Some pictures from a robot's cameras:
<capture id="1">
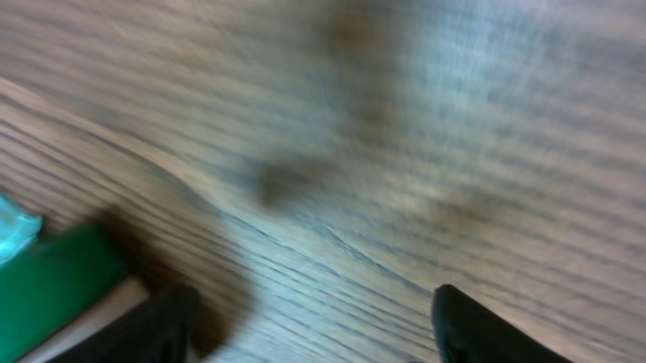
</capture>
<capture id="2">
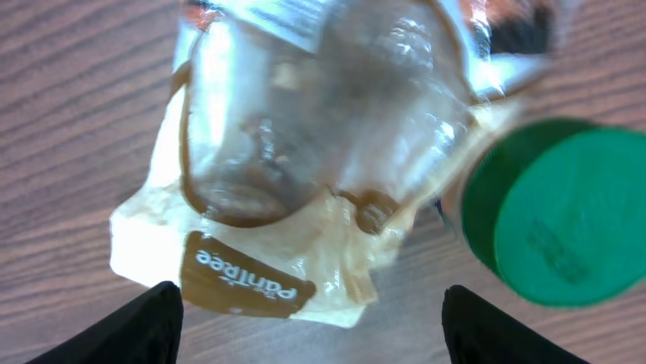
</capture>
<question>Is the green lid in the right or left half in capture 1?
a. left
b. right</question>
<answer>a</answer>
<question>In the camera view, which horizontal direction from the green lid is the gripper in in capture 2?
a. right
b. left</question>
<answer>b</answer>
